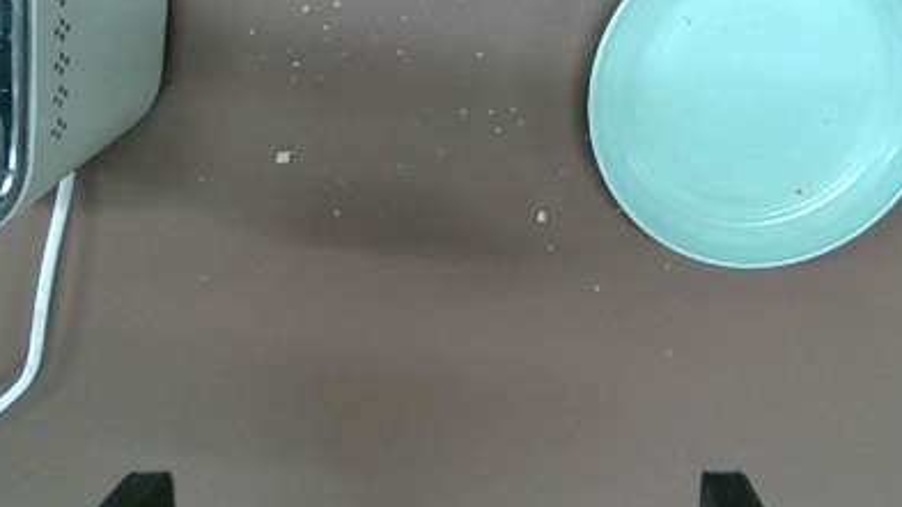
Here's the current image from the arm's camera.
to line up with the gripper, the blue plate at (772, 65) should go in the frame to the left.
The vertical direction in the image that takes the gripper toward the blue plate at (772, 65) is up.
